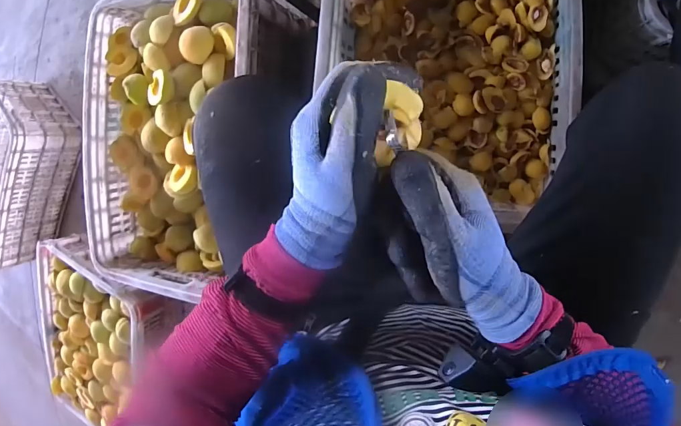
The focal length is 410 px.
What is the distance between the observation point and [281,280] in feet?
0.932

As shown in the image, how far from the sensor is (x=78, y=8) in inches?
38.15

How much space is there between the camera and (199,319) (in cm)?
30.1

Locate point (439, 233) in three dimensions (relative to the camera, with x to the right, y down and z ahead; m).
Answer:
(0.058, 0.013, 0.237)

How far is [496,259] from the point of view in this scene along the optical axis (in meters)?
0.247

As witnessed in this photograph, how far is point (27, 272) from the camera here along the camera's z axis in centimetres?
125.9

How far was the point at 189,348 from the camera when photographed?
291mm

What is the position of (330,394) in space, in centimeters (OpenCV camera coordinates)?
(-0.7, 13.5, 28.3)

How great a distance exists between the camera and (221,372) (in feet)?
0.944

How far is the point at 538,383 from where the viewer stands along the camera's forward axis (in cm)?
23.6

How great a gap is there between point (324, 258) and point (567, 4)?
0.456 metres

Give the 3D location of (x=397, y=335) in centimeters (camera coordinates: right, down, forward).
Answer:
(4.8, 10.6, 34.1)

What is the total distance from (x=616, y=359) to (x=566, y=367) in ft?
0.113

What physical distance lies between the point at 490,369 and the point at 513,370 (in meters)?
0.018

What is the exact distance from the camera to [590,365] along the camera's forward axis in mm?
217

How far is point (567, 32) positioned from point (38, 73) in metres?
1.516

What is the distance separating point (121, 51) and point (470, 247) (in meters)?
0.705
